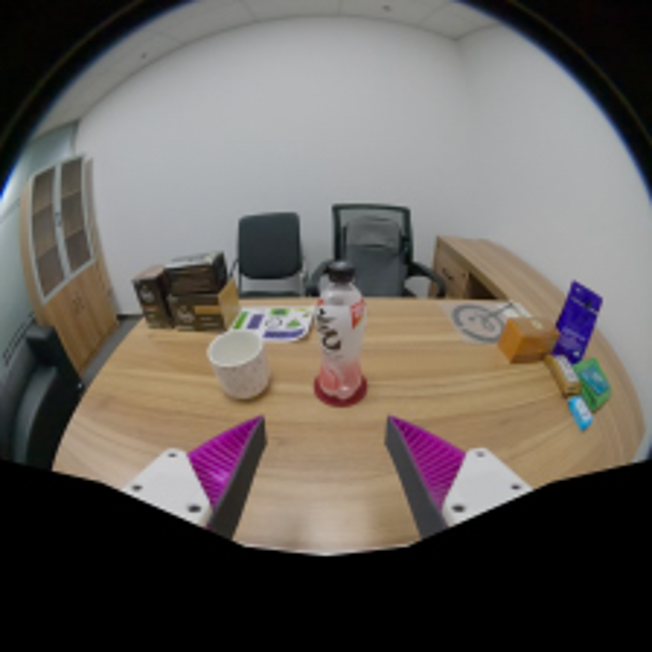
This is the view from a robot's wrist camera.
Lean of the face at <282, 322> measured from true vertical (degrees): 86
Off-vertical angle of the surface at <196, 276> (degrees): 1
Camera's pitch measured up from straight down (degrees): 55
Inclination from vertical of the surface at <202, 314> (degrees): 2
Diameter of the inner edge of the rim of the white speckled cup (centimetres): 8.3
